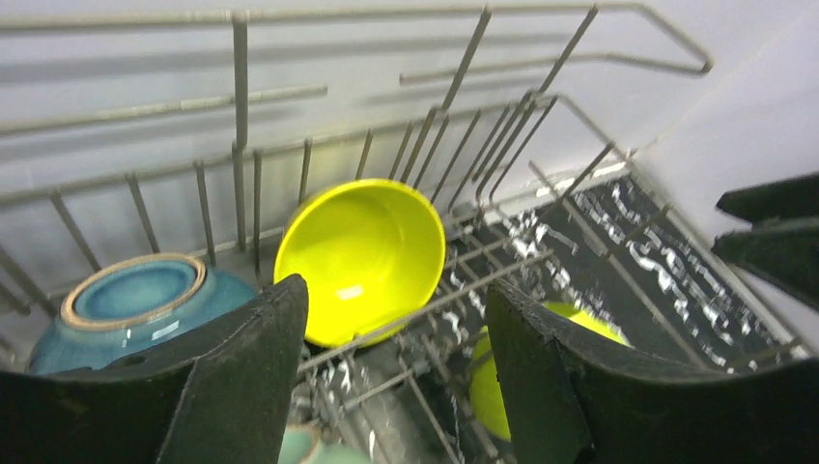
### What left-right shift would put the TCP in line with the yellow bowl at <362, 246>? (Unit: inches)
1.0 inches to the left, approximately.

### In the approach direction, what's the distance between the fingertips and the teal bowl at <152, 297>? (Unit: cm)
Approx. 1.8 centimeters.

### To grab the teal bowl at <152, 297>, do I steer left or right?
I'm going with left.

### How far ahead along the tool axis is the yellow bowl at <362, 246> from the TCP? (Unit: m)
0.106 meters along the approach axis.

